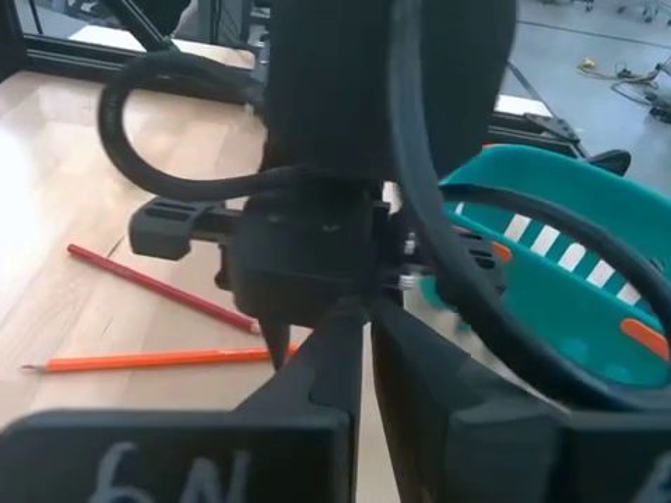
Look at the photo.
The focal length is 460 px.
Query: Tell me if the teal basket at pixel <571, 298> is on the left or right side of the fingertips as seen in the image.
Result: right
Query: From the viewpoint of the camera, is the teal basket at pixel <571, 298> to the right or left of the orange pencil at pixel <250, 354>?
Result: right
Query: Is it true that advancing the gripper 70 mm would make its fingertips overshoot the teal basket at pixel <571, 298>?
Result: No.
